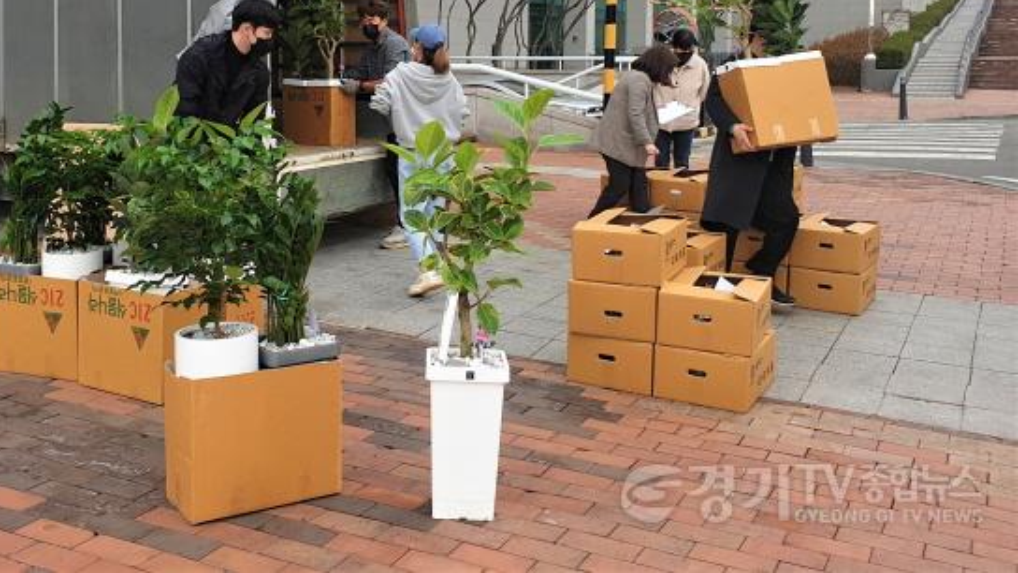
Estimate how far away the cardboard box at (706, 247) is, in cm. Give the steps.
Edge pixels: (706, 230), (706, 270)
Physical span ≈ 22.7 cm
Apparent span = 270 − 230 = 40 px
Focal length ≈ 1120 px
Depth = focal length × physical span ÷ apparent span = 1120 × 22.7 ÷ 40 = 635.6 cm
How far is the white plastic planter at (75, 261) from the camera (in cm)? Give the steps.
Edge pixels: (40, 267), (103, 262)
Physical span ≈ 29.8 cm
Apparent span = √((103 − 40)² + (267 − 262)²) = 63 px
Depth = focal length × physical span ÷ apparent span = 1120 × 29.8 ÷ 63 = 529.8 cm
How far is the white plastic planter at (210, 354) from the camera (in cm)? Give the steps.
Edge pixels: (172, 356), (259, 345)
Physical span ≈ 30.2 cm
Apparent span = √((259 − 172)² + (356 − 345)²) = 88 px
Depth = focal length × physical span ÷ apparent span = 1120 × 30.2 ÷ 88 = 384.4 cm
